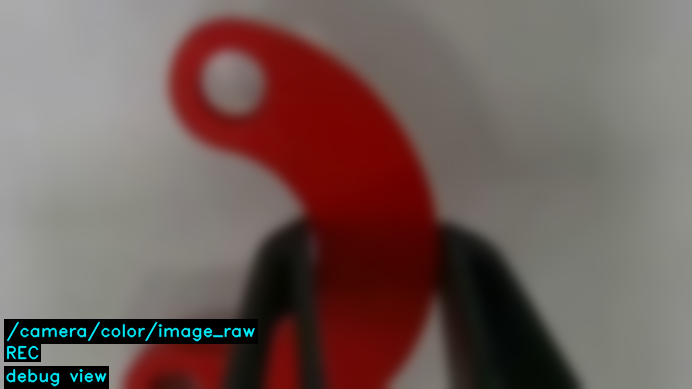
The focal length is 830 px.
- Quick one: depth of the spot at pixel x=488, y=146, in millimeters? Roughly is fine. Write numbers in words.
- One hundred thirty-eight millimetres.
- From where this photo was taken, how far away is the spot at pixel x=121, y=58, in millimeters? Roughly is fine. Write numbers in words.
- One hundred thirty-five millimetres.
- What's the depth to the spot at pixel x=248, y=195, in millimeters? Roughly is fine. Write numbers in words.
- One hundred thirty-seven millimetres.
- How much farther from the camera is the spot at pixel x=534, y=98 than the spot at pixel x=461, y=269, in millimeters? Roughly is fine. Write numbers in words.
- Twenty-seven millimetres.
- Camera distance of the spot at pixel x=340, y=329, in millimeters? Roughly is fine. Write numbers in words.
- One hundred twenty-two millimetres.
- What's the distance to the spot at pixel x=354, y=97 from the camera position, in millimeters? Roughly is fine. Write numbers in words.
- One hundred sixteen millimetres.
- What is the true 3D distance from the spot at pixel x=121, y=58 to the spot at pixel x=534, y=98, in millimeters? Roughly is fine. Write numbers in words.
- Sixty-seven millimetres.
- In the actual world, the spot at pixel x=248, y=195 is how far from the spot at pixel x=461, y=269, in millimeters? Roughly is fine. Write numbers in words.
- Forty-two millimetres.
